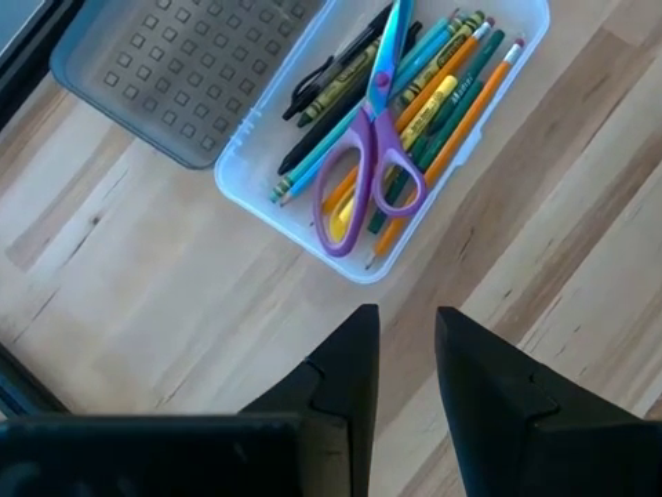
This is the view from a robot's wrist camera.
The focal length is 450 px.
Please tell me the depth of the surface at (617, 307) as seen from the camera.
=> 27.3 centimeters.
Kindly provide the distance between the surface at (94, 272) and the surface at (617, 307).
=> Close to 37.0 centimeters.
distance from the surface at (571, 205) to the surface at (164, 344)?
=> Roughly 30.1 centimeters.
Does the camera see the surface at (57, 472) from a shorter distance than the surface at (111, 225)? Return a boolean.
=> true
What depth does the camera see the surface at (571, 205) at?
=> About 28.6 centimeters.
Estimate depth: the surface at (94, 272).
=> Depth: 34.9 centimeters.
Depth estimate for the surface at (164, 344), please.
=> It's about 33.2 centimeters away.
